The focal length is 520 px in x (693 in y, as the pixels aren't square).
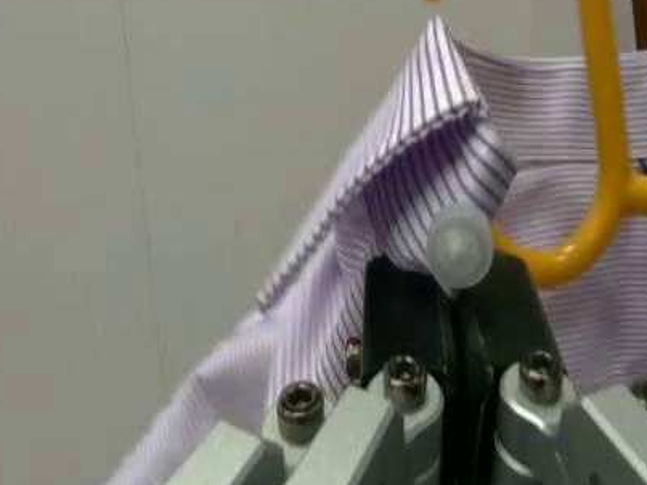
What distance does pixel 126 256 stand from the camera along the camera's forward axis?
627 mm

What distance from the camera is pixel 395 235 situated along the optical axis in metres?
0.138

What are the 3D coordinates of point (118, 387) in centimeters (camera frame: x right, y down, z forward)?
(-23.0, 12.3, 62.0)

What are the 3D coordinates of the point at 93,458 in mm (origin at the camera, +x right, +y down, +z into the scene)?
(-253, 180, 610)

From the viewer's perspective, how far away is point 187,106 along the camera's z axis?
64.6 centimetres

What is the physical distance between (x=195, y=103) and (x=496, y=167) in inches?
22.37

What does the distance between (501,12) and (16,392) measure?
0.720 metres

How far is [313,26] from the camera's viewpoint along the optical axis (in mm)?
684

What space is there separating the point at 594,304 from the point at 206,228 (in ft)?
1.708

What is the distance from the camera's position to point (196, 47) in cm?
64.7

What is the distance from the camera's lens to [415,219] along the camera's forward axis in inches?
5.30

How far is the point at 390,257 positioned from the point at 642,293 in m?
0.111

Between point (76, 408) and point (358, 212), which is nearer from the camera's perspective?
point (358, 212)

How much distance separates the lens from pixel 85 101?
2.020 ft

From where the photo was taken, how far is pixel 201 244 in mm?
647

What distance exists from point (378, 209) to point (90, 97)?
22.03 inches

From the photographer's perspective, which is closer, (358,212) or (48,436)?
(358,212)

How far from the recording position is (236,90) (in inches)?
25.97

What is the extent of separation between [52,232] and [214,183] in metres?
0.176

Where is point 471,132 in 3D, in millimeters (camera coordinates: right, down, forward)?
(37, -21, 127)

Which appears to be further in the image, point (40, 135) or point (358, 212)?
point (40, 135)
